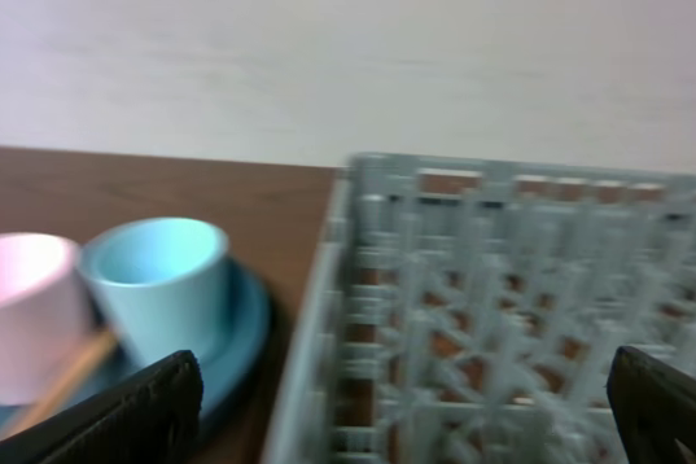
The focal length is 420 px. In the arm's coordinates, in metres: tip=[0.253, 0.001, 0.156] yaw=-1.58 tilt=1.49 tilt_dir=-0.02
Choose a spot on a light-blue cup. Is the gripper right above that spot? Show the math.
Light-blue cup: pixel (156, 263)
Where the gripper would land: below the image
Error right in the image: about -0.163 m
Error up in the image: about 0.177 m
Image right, in the arm's axes = (cos(yaw), sin(yaw)) = (cos(-1.58), sin(-1.58)) = (-0.009, -1.000)
Image up, in the arm's axes = (-sin(yaw), cos(yaw)) = (1.000, -0.009)
Move = error right * image right + error up * image up = -0.163 * (-0.009, -1.000) + 0.177 * (1.000, -0.009) = (0.178, 0.161) m
Target = tip + move = (0.253, 0.001) + (0.178, 0.161) = (0.431, 0.162) m
Distance to move = sqrt(0.178^2 + 0.161^2) = 0.240 m
Lined up (within 0.02 m)? 0.240 >= 0.02, so no
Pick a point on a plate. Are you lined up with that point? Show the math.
Plate: pixel (233, 370)
Where the gripper would land: below the image
Error right in the image: about -0.099 m
Error up in the image: about 0.128 m
Image right, in the arm's axes = (cos(yaw), sin(yaw)) = (cos(-1.58), sin(-1.58)) = (-0.009, -1.000)
Image up, in the arm's axes = (-sin(yaw), cos(yaw)) = (1.000, -0.009)
Move = error right * image right + error up * image up = -0.099 * (-0.009, -1.000) + 0.128 * (1.000, -0.009) = (0.129, 0.098) m
Target = tip + move = (0.253, 0.001) + (0.129, 0.098) = (0.382, 0.099) m
Distance to move = sqrt(0.129^2 + 0.098^2) = 0.162 m
Lined up (within 0.02 m)? 0.162 >= 0.02, so no
